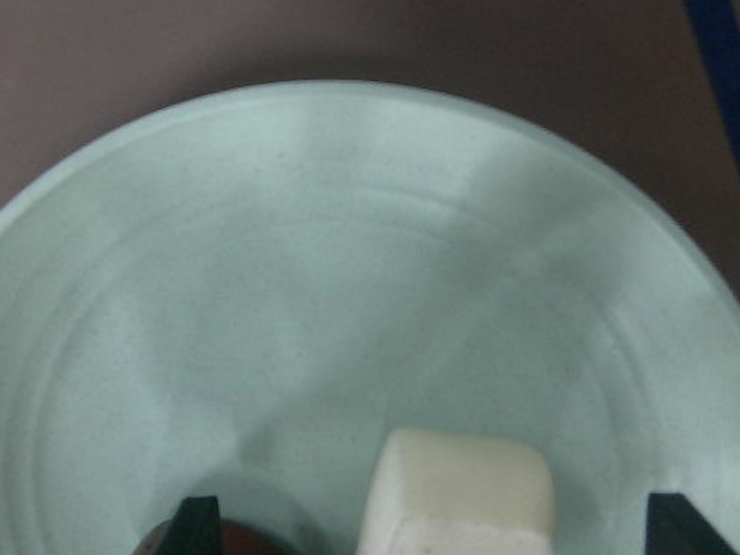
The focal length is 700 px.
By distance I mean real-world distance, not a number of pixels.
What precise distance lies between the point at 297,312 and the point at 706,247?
0.098 meters

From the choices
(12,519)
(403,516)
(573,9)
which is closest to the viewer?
(403,516)

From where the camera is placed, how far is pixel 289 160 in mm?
153

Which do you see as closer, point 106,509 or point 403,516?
point 403,516

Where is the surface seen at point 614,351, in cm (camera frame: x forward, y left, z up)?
(16.3, -5.7, -1.7)

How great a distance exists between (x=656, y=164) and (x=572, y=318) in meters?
0.041

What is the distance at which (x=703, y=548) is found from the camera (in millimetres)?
121

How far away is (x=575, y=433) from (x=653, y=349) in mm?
29

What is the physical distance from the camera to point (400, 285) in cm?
16.5

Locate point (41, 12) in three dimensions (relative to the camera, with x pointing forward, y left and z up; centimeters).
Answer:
(15.6, 7.5, 6.0)

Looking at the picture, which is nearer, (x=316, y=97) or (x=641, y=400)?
(x=316, y=97)

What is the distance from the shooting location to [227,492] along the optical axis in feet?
0.581

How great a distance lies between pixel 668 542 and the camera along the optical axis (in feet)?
0.441

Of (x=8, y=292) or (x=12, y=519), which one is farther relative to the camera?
(x=12, y=519)

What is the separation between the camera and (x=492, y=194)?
153 millimetres

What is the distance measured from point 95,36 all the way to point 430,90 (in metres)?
0.077

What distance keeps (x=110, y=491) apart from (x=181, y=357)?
0.040m

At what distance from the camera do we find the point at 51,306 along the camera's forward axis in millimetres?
161

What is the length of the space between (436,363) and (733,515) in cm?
7.5

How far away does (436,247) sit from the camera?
0.163 metres

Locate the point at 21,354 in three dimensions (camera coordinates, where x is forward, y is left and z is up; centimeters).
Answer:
(16.3, 8.1, -1.8)

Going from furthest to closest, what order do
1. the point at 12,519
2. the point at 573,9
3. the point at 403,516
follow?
the point at 12,519, the point at 573,9, the point at 403,516

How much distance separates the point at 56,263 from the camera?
0.155 meters
